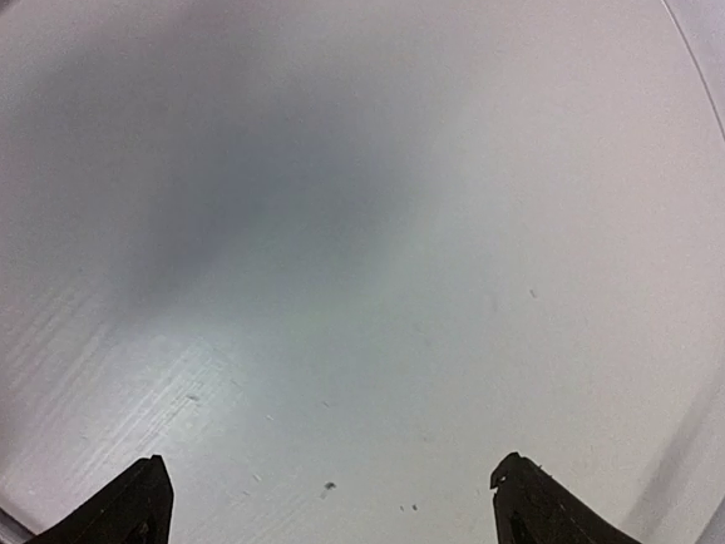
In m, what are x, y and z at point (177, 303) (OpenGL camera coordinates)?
(-0.090, -0.016, -0.194)

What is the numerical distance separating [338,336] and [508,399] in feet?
0.431

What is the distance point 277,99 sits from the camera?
20.0 centimetres

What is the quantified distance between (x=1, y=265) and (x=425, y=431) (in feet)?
0.845

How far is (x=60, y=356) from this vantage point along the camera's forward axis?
0.575 feet

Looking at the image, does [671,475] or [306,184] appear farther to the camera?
[671,475]

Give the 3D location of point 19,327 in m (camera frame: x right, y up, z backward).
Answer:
(-0.173, -0.029, -0.166)

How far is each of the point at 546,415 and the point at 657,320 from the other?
15.3 centimetres

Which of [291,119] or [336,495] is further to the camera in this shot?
[336,495]

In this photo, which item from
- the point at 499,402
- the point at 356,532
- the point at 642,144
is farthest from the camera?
the point at 642,144

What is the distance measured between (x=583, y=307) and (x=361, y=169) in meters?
0.193

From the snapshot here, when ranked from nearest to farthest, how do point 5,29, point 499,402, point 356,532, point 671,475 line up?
1. point 5,29
2. point 356,532
3. point 499,402
4. point 671,475

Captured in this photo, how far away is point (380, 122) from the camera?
0.220m

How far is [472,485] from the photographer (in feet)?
0.881

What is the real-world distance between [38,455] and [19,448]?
12mm

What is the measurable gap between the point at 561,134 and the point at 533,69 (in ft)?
0.159

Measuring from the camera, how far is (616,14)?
0.281 meters

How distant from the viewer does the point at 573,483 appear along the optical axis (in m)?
0.311

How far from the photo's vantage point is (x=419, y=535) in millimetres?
260

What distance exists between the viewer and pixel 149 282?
0.188m

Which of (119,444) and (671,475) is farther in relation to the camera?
(671,475)

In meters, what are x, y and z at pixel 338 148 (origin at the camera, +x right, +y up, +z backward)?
(-0.012, 0.064, -0.213)

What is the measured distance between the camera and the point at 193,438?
0.664 feet
